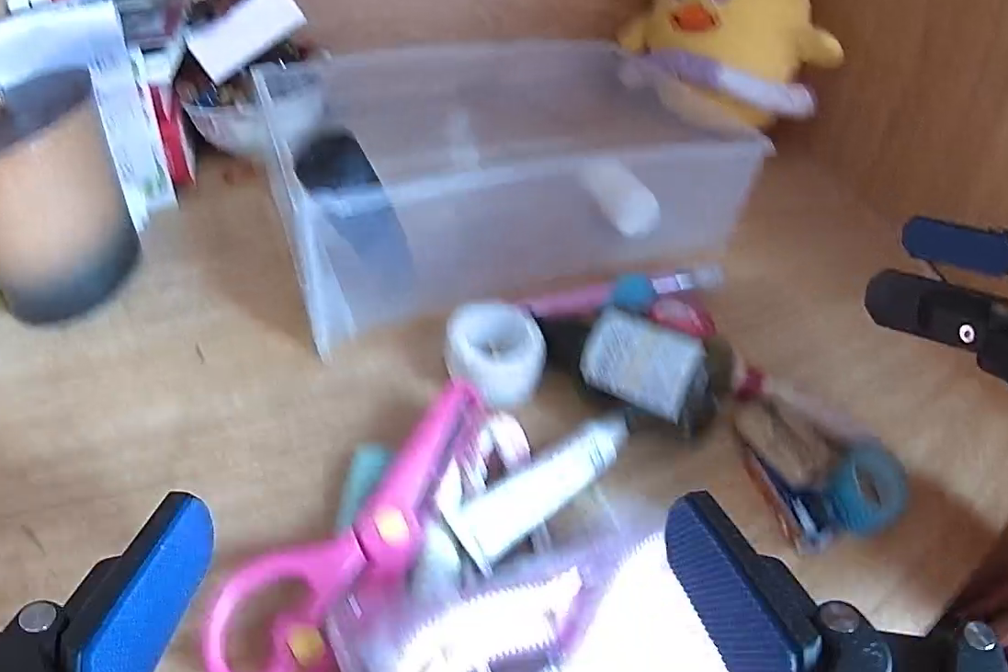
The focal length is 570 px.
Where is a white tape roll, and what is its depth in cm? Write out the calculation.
Location: (493, 340)
Edge pixels: (446, 355), (545, 355)
Apparent span = 545 - 446 = 99 px
True span ≈ 3.9 cm
Depth = focal length * true span / apparent span = 570 * 3.9 / 99 = 22.5 cm
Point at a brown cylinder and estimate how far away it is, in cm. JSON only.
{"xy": [28, 170], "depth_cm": 19.2}
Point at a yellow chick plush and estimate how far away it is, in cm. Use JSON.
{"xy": [728, 29], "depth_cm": 34.6}
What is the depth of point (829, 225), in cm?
34.7
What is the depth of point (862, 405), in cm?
23.1
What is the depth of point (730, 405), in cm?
23.2
